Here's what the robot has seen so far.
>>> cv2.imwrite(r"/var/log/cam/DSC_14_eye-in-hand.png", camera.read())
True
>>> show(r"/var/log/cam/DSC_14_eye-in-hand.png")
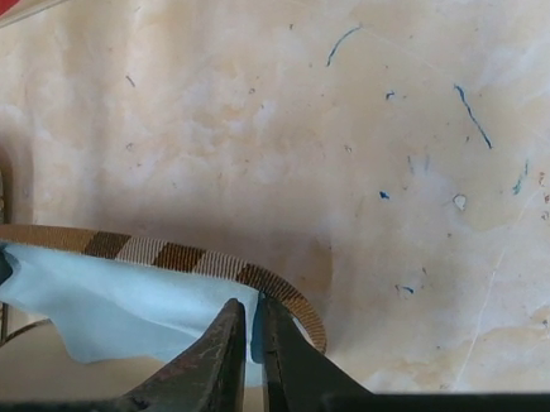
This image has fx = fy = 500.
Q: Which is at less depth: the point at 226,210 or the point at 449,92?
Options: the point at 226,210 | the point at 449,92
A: the point at 449,92
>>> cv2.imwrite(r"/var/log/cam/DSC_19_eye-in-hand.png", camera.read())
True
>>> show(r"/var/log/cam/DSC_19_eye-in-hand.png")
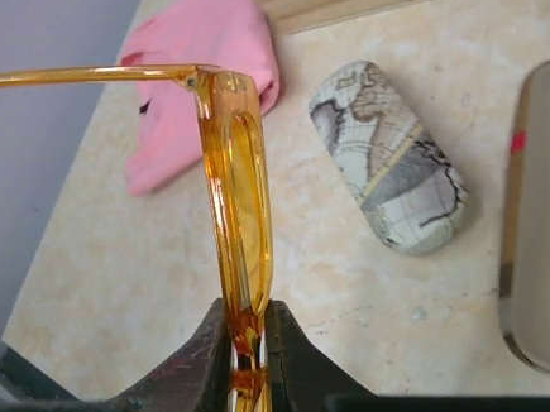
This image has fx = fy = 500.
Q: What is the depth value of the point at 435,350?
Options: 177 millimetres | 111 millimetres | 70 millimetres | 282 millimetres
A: 282 millimetres
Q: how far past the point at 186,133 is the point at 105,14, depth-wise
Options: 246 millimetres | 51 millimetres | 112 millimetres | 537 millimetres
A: 246 millimetres
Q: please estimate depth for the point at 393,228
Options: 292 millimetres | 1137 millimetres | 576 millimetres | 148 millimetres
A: 292 millimetres
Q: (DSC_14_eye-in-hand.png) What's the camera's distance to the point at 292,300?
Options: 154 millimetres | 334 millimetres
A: 154 millimetres
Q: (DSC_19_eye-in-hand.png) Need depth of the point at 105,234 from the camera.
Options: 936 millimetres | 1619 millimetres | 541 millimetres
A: 541 millimetres
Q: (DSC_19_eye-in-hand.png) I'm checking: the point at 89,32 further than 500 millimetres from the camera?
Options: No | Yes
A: Yes
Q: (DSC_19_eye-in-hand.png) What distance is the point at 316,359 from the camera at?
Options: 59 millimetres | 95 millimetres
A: 95 millimetres
